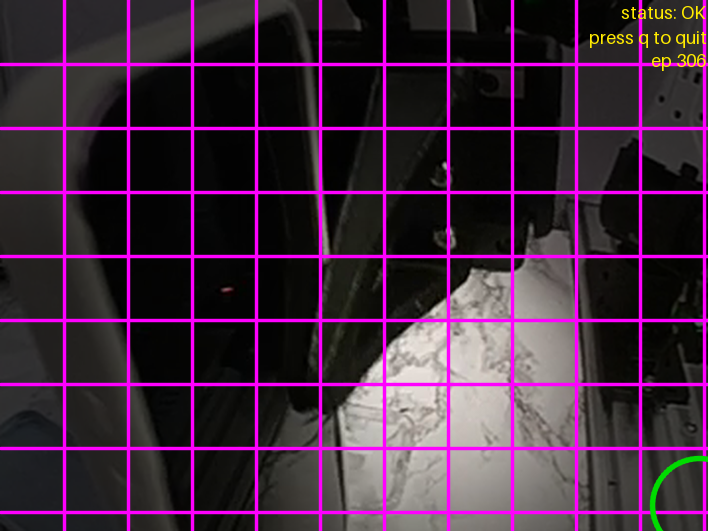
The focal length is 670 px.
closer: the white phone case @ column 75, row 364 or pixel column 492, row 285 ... The white phone case @ column 75, row 364.
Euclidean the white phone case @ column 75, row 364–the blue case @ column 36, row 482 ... 34 centimetres.
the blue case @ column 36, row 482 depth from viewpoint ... 35 centimetres.
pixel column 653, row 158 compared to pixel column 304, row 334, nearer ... Pixel column 304, row 334.
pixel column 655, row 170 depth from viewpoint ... 44 centimetres.
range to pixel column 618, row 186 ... 46 centimetres.
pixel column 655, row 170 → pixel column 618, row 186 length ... 3 centimetres.
